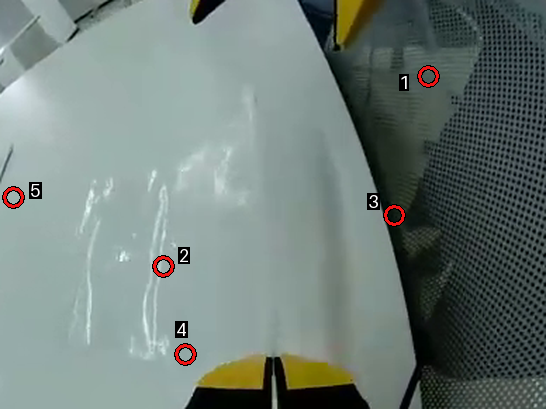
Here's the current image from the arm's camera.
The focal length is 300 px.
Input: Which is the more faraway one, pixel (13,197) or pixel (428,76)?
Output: pixel (13,197)
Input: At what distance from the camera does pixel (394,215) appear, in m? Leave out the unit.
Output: 0.220
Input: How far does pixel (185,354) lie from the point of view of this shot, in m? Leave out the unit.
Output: 0.189
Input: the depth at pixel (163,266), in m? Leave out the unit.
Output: 0.226
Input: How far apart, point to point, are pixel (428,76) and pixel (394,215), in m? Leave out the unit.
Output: 0.114
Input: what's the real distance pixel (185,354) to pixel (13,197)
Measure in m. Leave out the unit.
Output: 0.397
